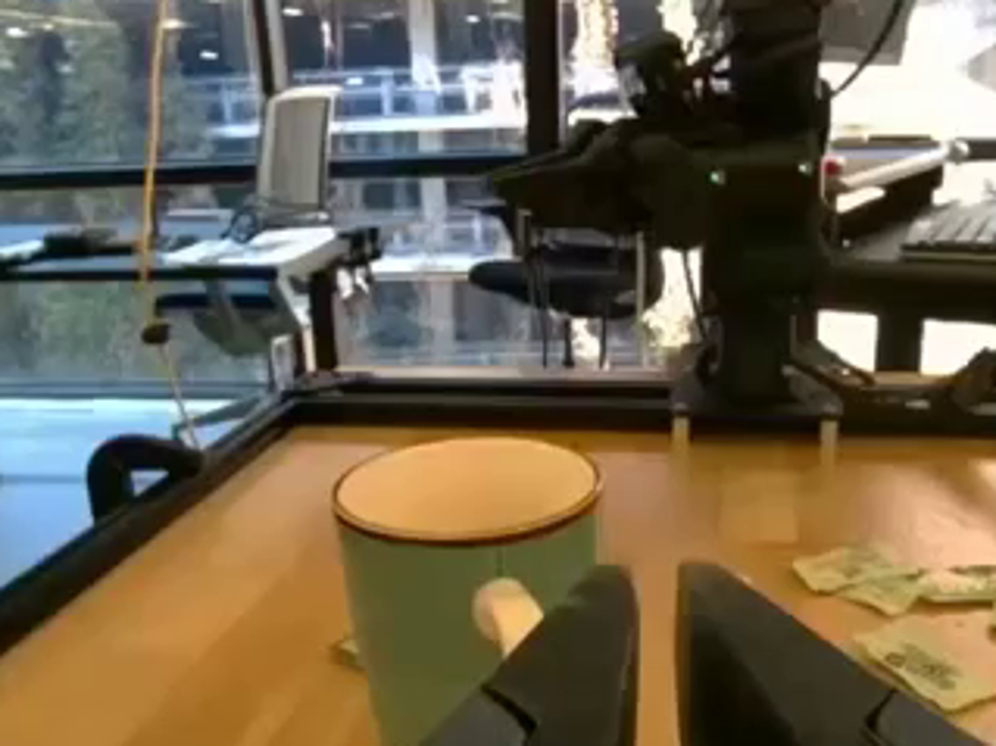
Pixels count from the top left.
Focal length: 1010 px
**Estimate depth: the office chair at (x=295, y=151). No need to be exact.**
Roughly 296 centimetres from the viewpoint.

